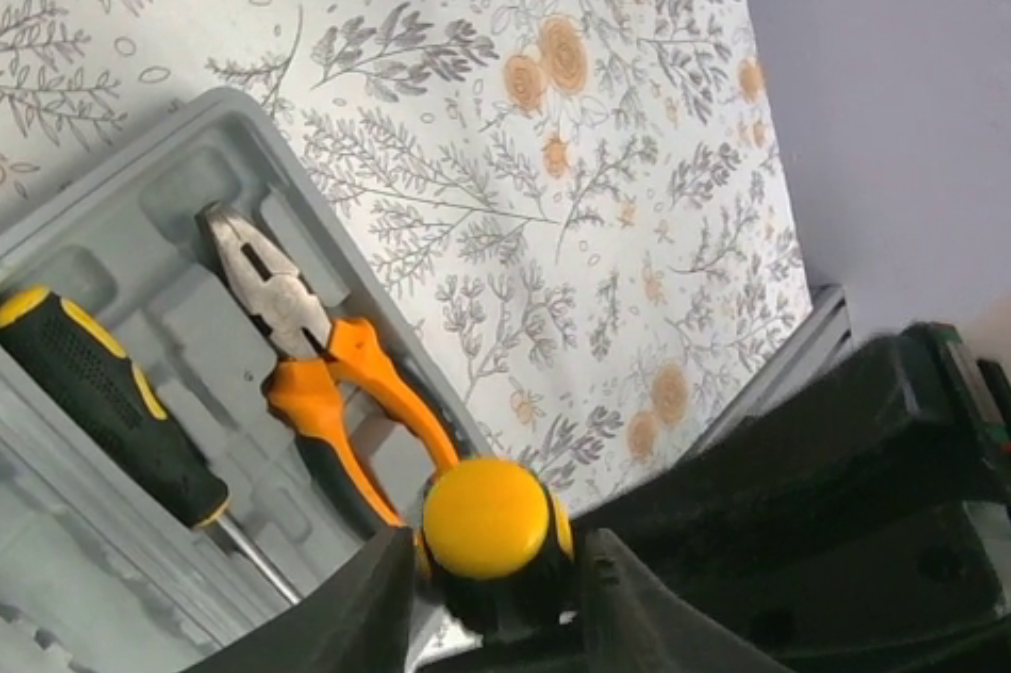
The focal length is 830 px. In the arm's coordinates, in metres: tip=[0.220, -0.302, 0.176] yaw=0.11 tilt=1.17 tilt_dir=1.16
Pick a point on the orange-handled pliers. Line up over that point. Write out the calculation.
Orange-handled pliers: pixel (328, 371)
Spot straight below the gripper: (135, 515)
Offset right in the picture ≈ 0.076 m
Offset up in the picture ≈ 0.050 m
Picture right, in the arm's axes = (cos(yaw), sin(yaw)) = (cos(0.11), sin(0.11)) = (0.994, 0.110)
Picture up, in the arm's axes = (-sin(yaw), cos(yaw)) = (-0.110, 0.994)
Move = offset right × picture right + offset up × picture up = 0.076 × (0.994, 0.110) + 0.050 × (-0.110, 0.994) = (0.070, 0.058) m
Target = tip + move = (0.220, -0.302) + (0.070, 0.058) = (0.290, -0.244) m
Length of the move = √(0.070² + 0.058²) = 0.091 m
Lined up already (within 0.02 m)? 0.091 ≥ 0.02, so no
